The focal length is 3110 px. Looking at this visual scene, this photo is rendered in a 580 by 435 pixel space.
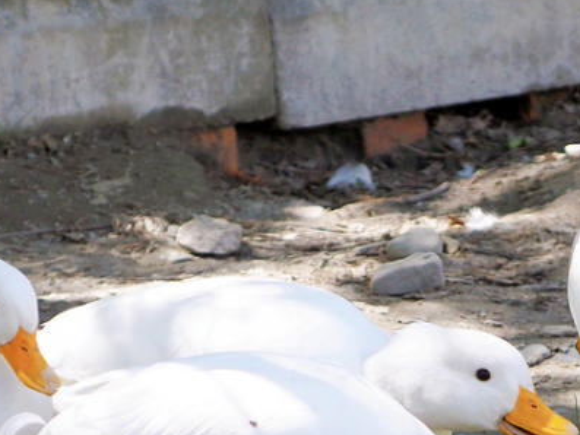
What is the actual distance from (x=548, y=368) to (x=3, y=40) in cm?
383

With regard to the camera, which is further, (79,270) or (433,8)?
(433,8)

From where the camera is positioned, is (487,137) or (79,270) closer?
(79,270)

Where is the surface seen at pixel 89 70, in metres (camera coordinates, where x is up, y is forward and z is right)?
(0.61, 12.99, -0.83)

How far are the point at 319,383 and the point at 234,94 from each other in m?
7.48

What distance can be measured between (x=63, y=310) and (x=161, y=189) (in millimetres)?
2392

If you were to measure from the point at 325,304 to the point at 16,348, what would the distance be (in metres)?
0.94

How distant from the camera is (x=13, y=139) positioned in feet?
41.9

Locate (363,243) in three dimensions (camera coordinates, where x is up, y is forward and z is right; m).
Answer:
(-0.10, 11.83, 0.28)

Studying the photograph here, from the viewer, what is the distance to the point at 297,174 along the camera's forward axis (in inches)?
547

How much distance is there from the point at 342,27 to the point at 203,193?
1505 millimetres

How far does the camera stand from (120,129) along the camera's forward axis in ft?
43.4

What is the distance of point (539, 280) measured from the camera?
1100cm

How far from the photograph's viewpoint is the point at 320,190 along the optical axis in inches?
536

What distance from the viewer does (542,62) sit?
14.9 meters

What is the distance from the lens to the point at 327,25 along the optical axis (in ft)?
45.4

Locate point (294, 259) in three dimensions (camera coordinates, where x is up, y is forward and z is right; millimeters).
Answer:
(-153, 11455, 16)

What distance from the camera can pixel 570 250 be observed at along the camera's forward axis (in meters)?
11.4

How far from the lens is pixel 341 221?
41.1ft

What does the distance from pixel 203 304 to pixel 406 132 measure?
7.02 m

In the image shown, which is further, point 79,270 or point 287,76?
point 287,76
